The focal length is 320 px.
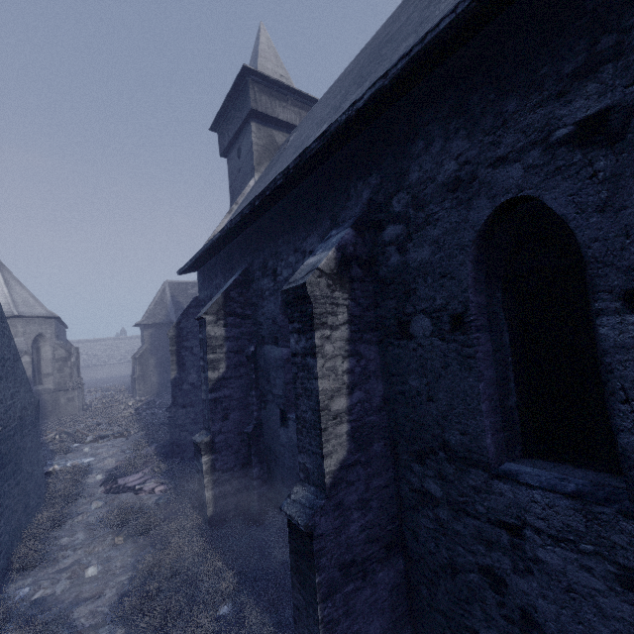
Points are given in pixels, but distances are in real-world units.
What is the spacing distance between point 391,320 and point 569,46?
3023mm

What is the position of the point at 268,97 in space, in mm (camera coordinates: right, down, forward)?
(-2066, -9436, 13633)

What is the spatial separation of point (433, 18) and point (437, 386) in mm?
4815

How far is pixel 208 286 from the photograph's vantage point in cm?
1102

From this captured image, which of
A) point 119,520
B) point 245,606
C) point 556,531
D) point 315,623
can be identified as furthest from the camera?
point 119,520

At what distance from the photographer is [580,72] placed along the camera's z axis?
101 inches

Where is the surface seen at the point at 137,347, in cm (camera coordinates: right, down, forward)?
(-4339, 729, 7650)

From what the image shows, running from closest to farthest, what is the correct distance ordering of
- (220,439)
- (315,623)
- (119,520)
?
(315,623) → (220,439) → (119,520)

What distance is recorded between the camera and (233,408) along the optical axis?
7551mm

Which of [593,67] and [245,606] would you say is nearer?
[593,67]

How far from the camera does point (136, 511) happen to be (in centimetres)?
813

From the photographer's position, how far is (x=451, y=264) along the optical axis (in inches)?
140

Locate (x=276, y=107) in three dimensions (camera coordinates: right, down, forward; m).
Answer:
(-1.75, -9.13, 13.82)

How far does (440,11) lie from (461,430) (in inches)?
208

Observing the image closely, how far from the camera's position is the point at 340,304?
423 cm

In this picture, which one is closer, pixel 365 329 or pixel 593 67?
pixel 593 67

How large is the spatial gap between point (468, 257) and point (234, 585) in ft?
20.7

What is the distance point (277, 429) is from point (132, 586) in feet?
12.3

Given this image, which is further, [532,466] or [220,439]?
[220,439]

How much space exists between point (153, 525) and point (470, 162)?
31.2 feet

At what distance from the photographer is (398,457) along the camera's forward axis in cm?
430

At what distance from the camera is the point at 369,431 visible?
4.26 meters

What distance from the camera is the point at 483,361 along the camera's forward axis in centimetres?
345
